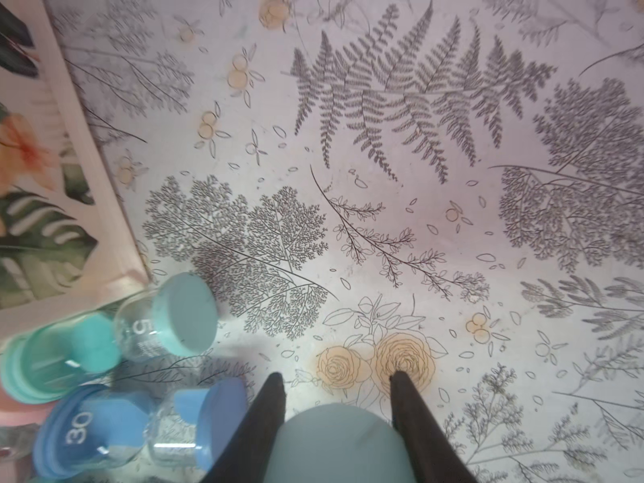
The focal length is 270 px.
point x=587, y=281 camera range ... 15.7 cm
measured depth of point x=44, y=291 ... 15.8 cm
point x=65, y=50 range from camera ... 18.9 cm
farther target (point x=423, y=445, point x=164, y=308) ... Point x=164, y=308
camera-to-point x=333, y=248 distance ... 17.3 cm
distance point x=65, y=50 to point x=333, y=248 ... 21.9 cm
